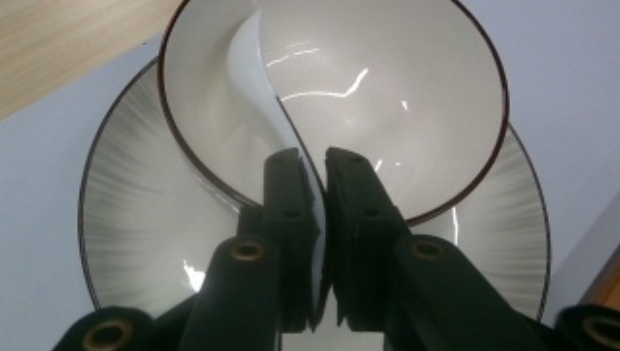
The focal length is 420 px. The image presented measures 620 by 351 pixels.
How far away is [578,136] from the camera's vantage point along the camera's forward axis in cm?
23.2

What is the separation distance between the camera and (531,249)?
0.17 m

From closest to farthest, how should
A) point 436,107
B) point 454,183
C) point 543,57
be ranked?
point 454,183 → point 436,107 → point 543,57

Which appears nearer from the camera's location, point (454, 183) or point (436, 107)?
point (454, 183)

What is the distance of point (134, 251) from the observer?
0.16 m

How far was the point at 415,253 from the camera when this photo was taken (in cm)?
7.4

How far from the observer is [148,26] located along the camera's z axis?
0.818ft

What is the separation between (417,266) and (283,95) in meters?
0.14

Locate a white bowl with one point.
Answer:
[405, 51]

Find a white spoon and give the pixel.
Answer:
(264, 84)

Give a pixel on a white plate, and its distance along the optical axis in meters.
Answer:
(138, 216), 0.164 meters

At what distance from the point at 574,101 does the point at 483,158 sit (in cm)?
14.1

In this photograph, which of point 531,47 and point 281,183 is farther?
point 531,47

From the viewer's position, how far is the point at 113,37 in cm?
24.2

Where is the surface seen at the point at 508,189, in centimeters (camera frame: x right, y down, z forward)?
(8.2, 0.5, 18.2)

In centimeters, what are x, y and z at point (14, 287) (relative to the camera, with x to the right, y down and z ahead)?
(-11.7, 4.5, 15.8)

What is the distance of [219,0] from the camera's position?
14.9 cm

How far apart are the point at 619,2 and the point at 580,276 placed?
7.58 inches

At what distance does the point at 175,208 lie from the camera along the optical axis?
0.17 meters

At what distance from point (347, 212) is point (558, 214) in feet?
0.56
